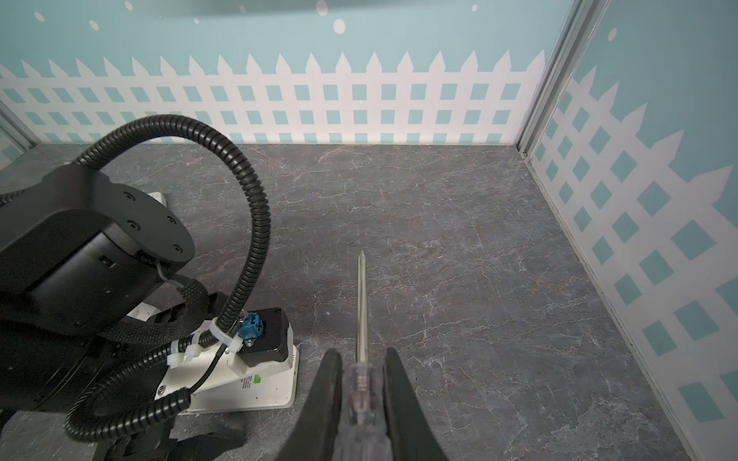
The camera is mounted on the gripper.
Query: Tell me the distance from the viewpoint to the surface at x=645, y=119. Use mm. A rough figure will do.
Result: roughly 325 millimetres
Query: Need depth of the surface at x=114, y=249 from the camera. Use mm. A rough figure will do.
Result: roughly 133 millimetres
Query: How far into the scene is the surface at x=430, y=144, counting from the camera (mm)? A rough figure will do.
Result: roughly 604 millimetres
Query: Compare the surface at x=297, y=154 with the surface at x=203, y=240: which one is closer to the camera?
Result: the surface at x=203, y=240
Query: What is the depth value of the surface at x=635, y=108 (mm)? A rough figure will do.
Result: roughly 338 millimetres
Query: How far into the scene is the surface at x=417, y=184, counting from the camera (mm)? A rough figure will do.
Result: roughly 478 millimetres
